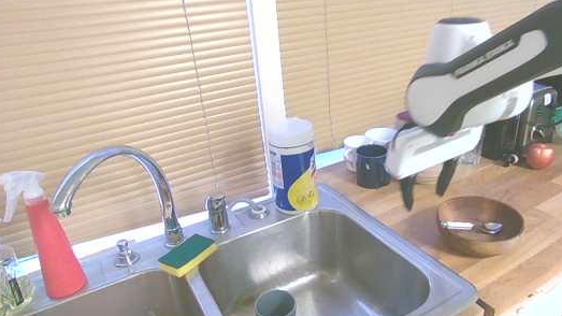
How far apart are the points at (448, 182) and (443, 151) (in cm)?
9.8
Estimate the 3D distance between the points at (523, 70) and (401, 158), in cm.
28.2
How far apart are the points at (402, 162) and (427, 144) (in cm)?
5.7
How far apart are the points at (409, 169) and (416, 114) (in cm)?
17.1
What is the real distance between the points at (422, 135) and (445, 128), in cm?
14.9
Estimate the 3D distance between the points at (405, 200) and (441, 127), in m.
0.268
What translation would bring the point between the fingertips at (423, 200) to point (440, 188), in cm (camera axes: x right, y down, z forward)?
3.5, -2.2, 1.1
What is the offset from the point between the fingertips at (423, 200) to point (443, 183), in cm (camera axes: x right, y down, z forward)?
3.7, -3.4, -0.2
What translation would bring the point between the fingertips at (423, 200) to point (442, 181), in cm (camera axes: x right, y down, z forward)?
3.5, -3.8, 0.0
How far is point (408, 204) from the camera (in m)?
0.779
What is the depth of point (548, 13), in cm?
40.6
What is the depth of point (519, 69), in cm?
43.8
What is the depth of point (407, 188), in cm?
75.8
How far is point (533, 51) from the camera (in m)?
0.423
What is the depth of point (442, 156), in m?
0.745
